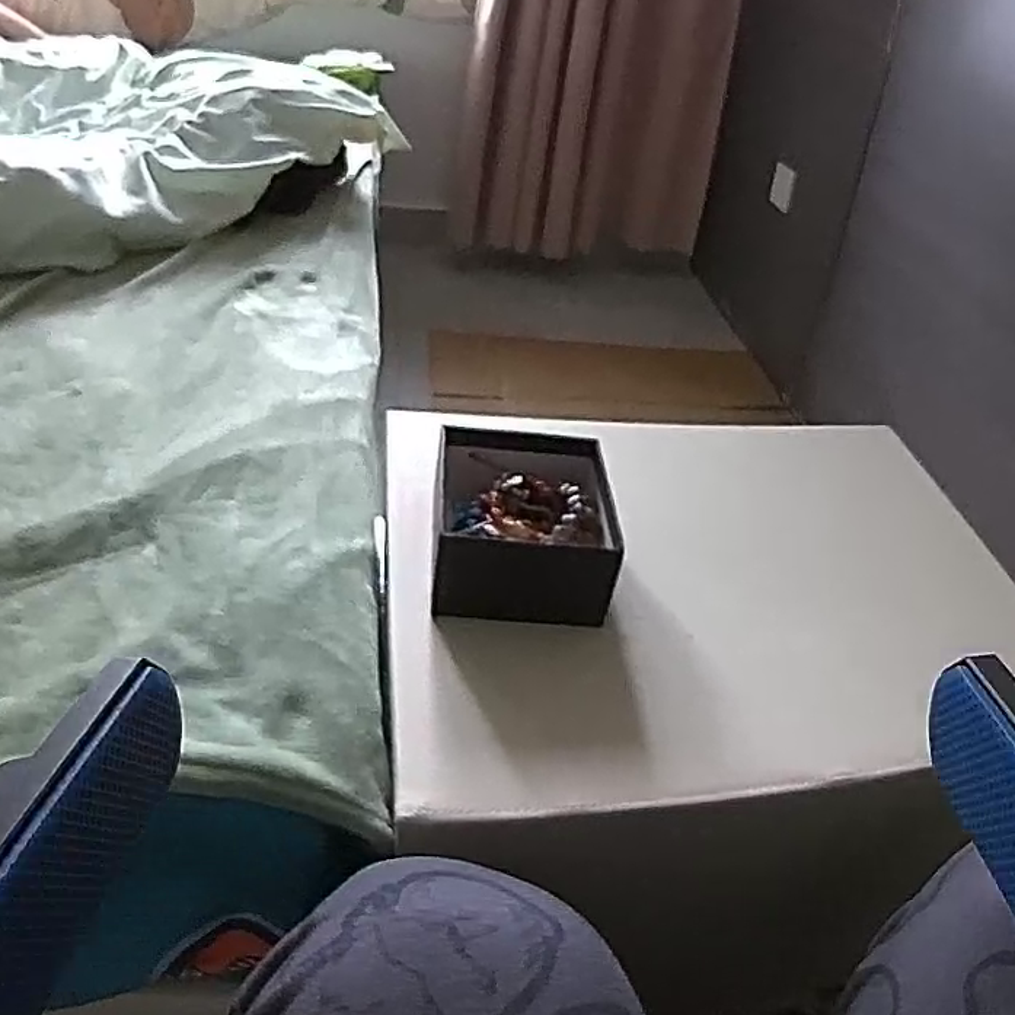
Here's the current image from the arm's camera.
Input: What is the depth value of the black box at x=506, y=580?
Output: It's about 48.4 centimeters away.
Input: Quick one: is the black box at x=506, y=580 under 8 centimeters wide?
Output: No
